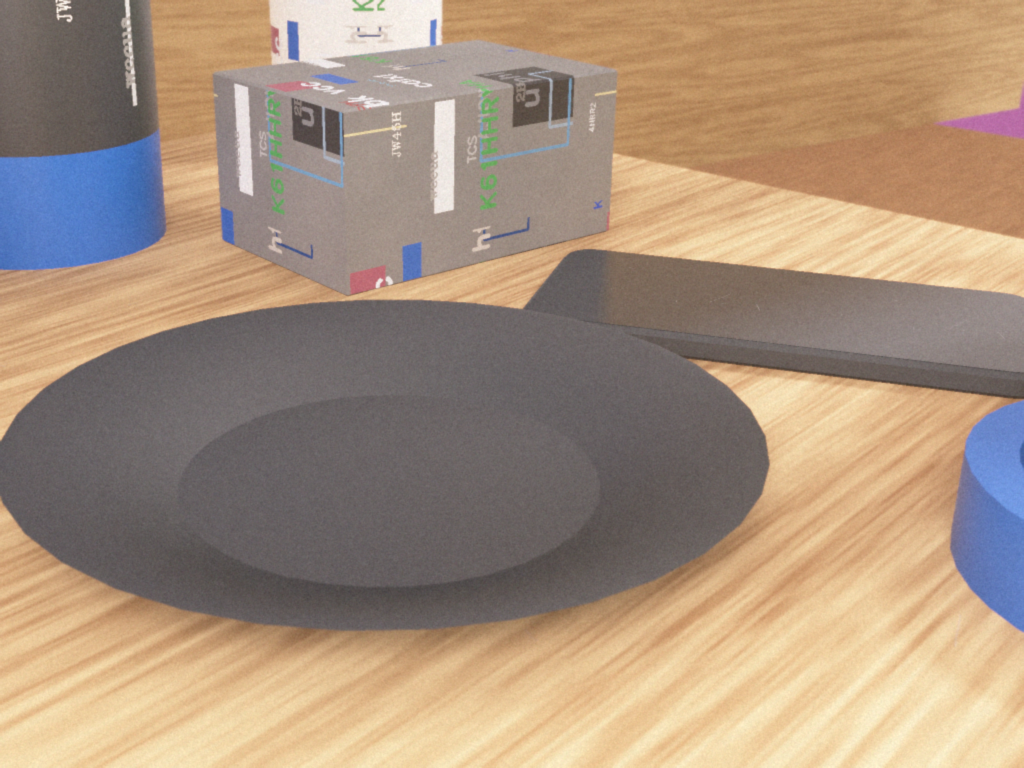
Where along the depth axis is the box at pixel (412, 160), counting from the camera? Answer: About 478 millimeters.
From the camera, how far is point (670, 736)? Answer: About 261 millimeters.
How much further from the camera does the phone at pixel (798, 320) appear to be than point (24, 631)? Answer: About 157 millimeters.
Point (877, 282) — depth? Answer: About 480 millimeters.
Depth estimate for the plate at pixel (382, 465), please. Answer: About 352 millimeters.
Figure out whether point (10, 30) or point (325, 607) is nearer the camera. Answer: Point (325, 607).
